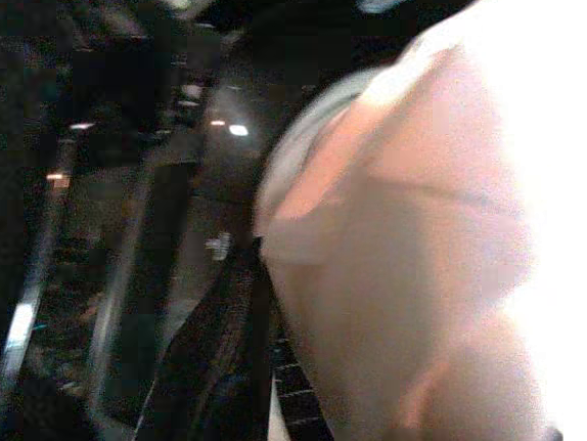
<question>How far back from the lens is the point at (175, 414) in inches? Leave out the unit.</question>
<answer>2.5</answer>
<question>How far does the point at (239, 399) lie from the point of view of this shot in inches? Leave out the unit.</question>
<answer>2.6</answer>
<question>Quick sanity check: the point at (178, 399) more than 6 inches out from the camera?</question>
<answer>Nope.</answer>
<question>Is the point at (275, 331) less than 4 inches away from where the picture was taken?</question>
<answer>Yep.</answer>
